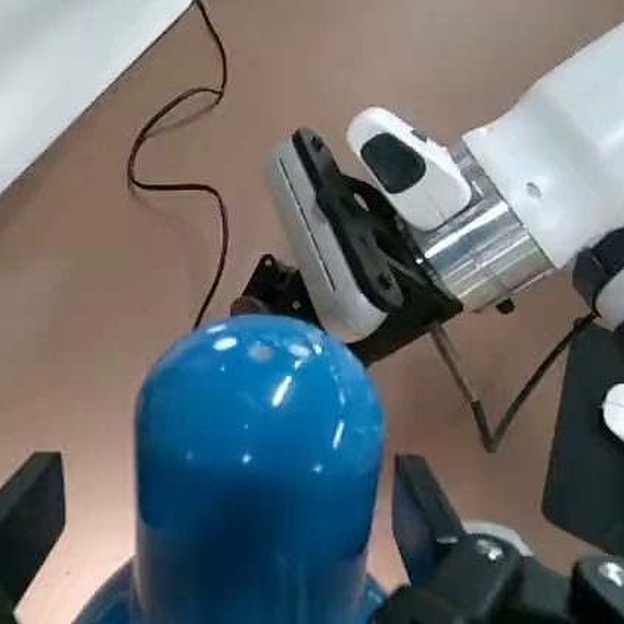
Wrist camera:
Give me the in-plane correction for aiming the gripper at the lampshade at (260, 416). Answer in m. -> 0.01 m right, 0.03 m up.
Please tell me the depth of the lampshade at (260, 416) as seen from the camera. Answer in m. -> 0.11 m.
